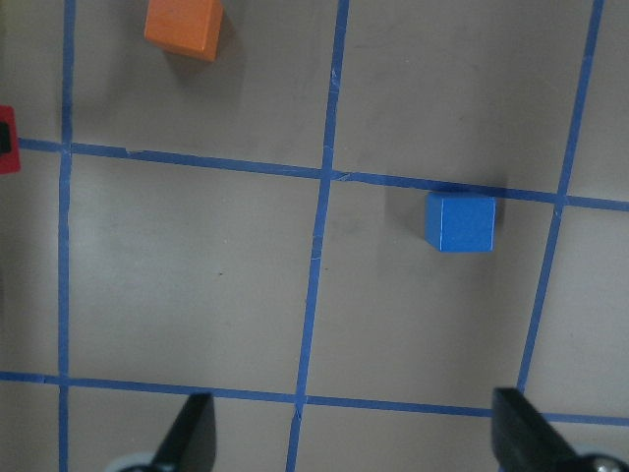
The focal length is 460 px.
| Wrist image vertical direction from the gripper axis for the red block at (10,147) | Up. |
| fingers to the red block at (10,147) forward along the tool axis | 203 mm. |
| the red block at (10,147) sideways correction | Left 249 mm. |
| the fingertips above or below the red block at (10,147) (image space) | Below. |
